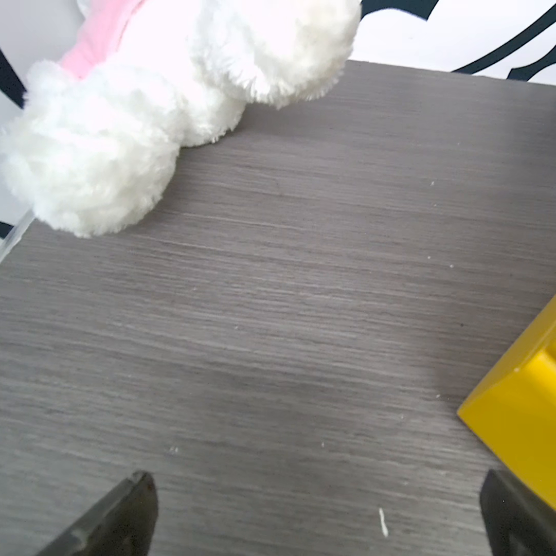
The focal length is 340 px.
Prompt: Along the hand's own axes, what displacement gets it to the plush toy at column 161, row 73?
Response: Left by 9.1 centimetres, up by 10.7 centimetres and forward by 17.9 centimetres

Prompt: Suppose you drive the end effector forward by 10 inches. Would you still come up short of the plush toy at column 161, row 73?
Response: No

